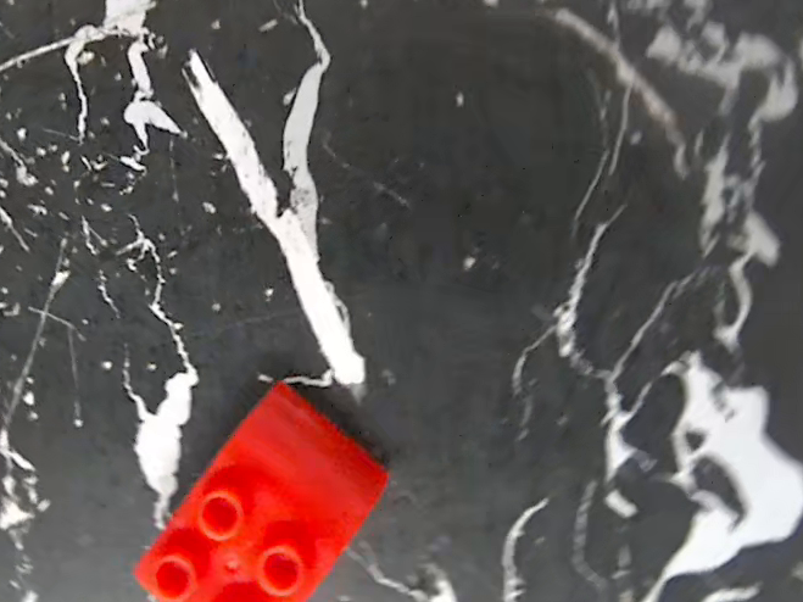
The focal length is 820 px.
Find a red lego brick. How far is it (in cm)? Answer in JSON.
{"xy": [274, 508], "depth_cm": 17.0}
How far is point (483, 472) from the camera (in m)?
0.183
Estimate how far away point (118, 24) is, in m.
0.194
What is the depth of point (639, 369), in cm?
17.8
